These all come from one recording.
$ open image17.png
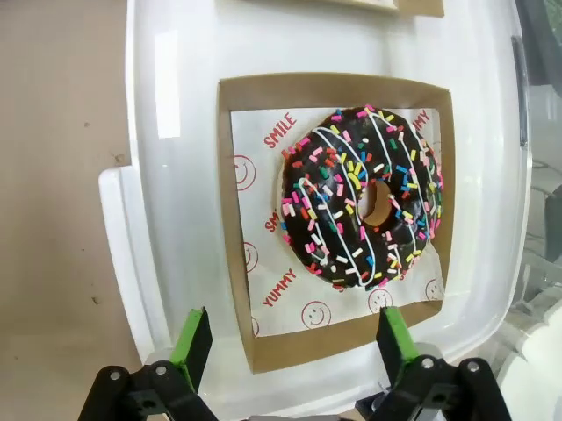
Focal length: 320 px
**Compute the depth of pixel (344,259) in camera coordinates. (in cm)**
14.2

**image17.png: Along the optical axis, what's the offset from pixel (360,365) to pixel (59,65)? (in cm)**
-8.1

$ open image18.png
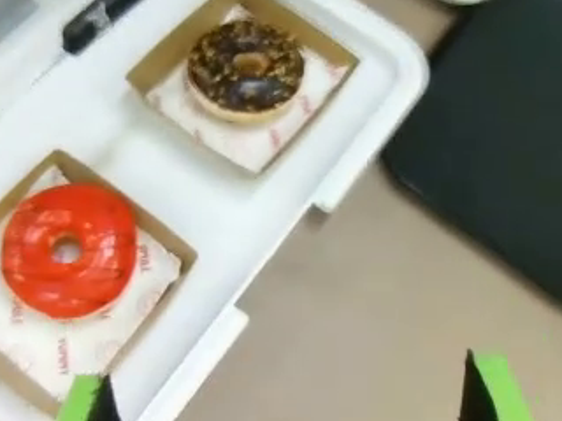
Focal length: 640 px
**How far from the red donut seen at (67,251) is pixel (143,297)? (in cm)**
6.0

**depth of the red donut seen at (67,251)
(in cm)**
41.6

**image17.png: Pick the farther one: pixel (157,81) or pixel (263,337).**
pixel (263,337)

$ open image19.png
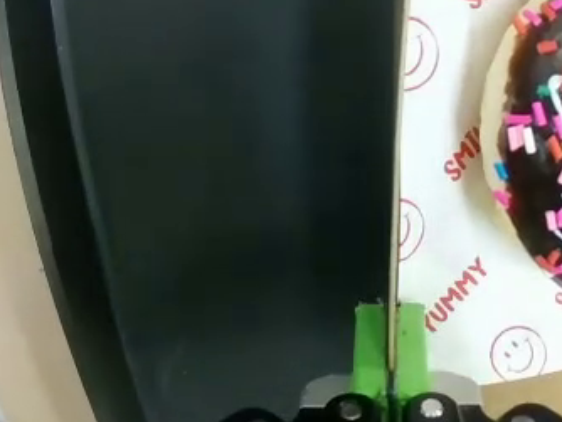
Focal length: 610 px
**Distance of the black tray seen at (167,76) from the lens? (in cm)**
17.4

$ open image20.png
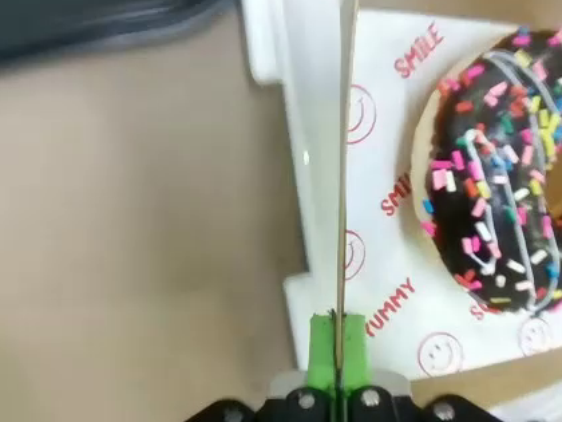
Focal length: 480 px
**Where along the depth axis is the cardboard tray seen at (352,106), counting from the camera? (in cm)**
14.2

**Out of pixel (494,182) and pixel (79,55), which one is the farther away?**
pixel (79,55)

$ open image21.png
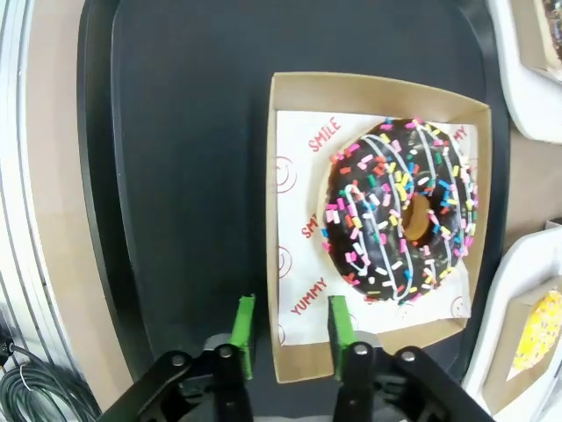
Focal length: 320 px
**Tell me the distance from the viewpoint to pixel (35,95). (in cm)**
12.4

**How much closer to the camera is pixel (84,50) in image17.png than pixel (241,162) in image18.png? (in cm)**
35.3

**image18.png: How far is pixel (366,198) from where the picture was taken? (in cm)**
50.1

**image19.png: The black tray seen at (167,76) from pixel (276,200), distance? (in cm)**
5.1

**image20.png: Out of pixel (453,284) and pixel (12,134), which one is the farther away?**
pixel (12,134)

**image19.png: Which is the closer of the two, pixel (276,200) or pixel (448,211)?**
pixel (448,211)

